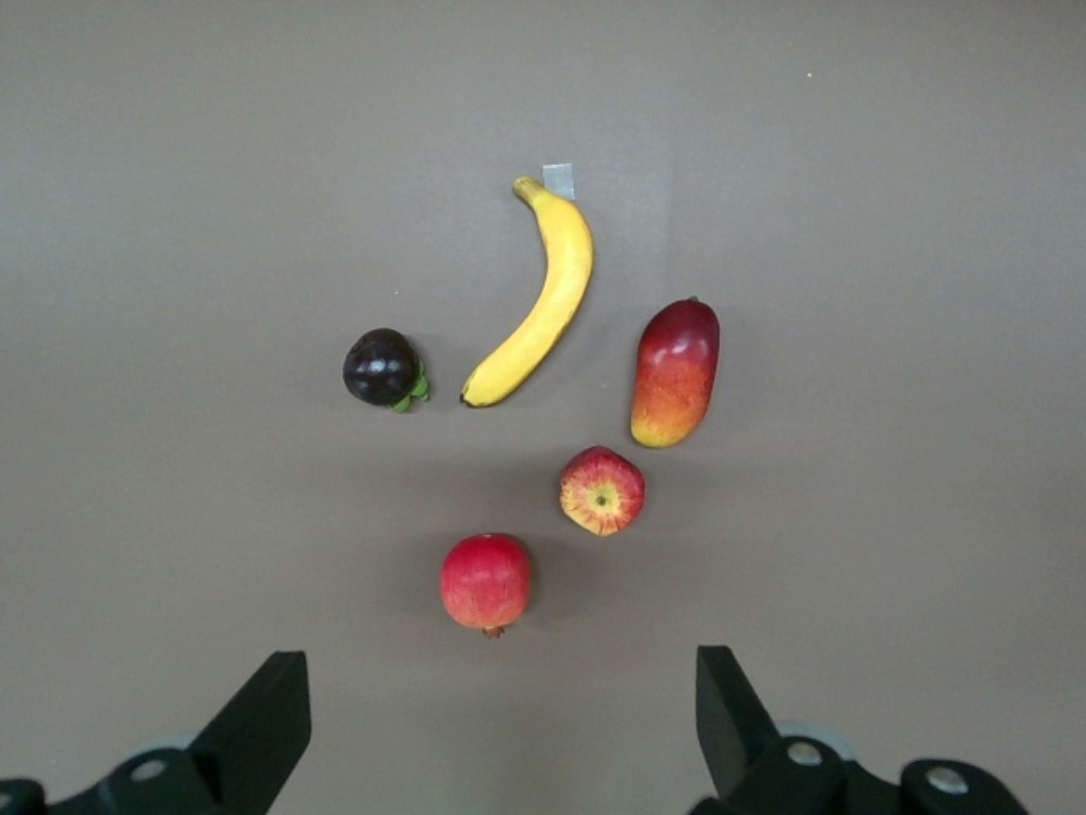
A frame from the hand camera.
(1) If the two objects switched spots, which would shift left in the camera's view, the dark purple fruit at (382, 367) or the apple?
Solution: the apple
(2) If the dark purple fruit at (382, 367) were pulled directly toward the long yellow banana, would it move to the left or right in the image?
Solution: right
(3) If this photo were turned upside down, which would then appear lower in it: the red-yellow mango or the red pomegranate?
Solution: the red-yellow mango
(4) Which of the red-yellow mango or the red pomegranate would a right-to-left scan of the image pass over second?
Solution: the red pomegranate
